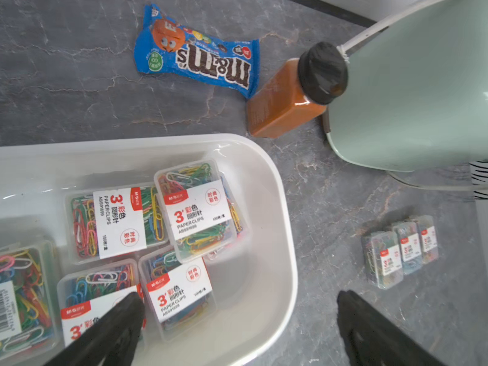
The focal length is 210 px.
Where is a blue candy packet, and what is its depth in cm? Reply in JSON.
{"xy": [173, 49], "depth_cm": 19.9}
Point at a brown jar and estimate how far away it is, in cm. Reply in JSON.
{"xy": [310, 79], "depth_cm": 15.7}
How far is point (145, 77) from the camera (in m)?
0.204
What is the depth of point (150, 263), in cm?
17.0
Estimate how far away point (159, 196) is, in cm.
15.3
